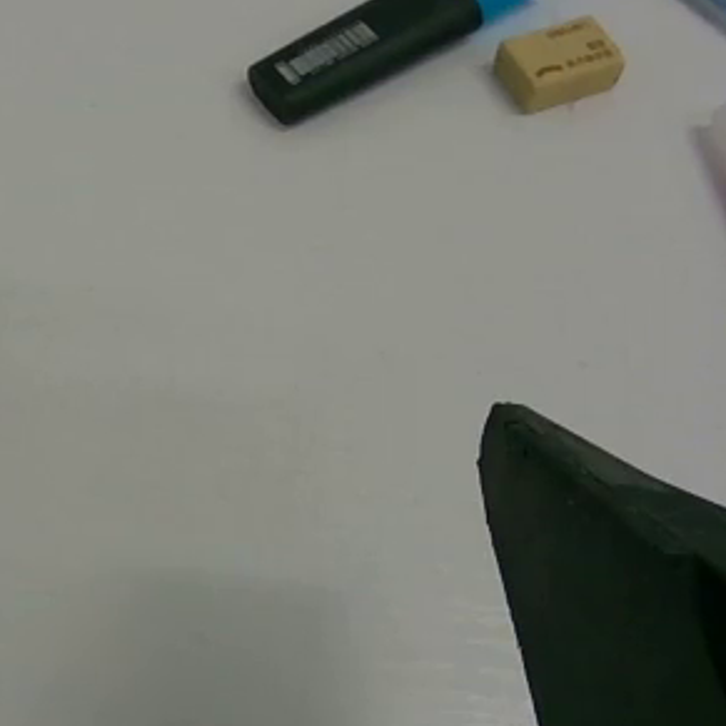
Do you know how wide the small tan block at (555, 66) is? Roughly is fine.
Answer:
roughly 1 inch
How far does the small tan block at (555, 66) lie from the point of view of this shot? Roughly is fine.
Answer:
roughly 11 inches
